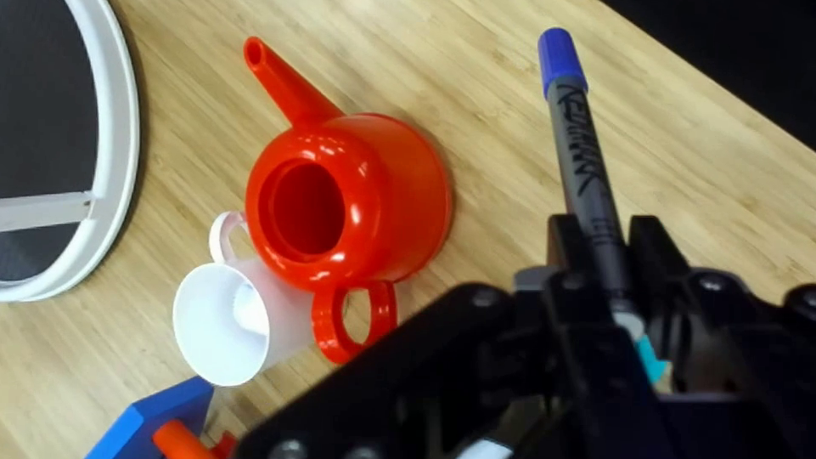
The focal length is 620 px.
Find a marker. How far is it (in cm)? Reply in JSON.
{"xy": [582, 136], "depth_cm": 19.1}
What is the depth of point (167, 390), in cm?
42.2
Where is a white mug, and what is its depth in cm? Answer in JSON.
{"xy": [222, 322], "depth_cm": 39.8}
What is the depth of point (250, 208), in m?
0.35
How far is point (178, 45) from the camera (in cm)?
47.1
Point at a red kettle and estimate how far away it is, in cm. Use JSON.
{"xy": [408, 200], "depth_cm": 34.0}
